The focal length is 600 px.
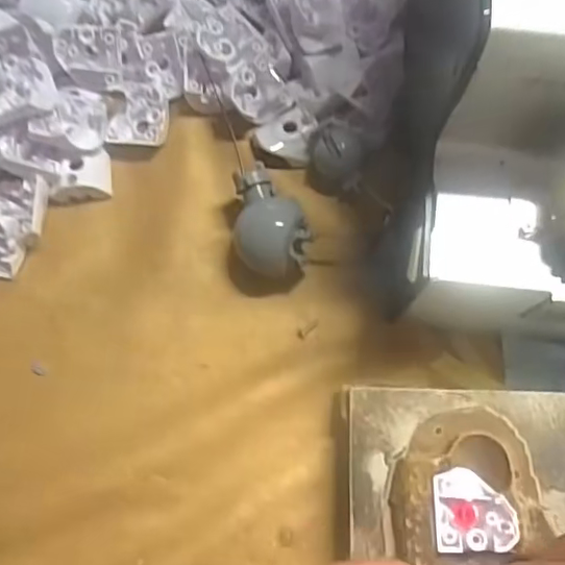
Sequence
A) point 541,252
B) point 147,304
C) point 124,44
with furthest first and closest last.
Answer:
1. point 124,44
2. point 147,304
3. point 541,252

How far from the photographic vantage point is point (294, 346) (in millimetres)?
291

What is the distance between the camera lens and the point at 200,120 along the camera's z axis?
13.07 inches

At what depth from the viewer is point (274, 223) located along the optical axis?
0.282 m

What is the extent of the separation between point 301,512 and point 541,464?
105 millimetres

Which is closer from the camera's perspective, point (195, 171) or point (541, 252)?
point (541, 252)

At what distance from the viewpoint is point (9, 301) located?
298mm

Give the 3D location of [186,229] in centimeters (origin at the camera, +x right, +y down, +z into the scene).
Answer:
(-5.0, -2.7, 31.2)

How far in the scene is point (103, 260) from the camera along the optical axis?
0.305 meters

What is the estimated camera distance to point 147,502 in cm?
27.0

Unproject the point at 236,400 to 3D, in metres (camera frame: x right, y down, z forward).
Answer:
(-0.022, 0.055, 0.283)

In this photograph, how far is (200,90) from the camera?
321 millimetres

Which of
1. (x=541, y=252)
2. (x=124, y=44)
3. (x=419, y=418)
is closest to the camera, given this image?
(x=541, y=252)

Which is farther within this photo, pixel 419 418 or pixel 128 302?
pixel 128 302

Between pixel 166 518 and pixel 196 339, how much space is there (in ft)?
0.269

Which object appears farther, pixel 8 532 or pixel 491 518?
pixel 8 532

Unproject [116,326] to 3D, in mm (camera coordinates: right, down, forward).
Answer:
(-81, 22, 295)

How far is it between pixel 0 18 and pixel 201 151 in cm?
12.1

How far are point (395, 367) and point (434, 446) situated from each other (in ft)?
0.144

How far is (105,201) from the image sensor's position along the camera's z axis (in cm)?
31.6

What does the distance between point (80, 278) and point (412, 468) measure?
18.1 cm

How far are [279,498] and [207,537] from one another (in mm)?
36

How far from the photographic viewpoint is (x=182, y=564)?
0.869 feet
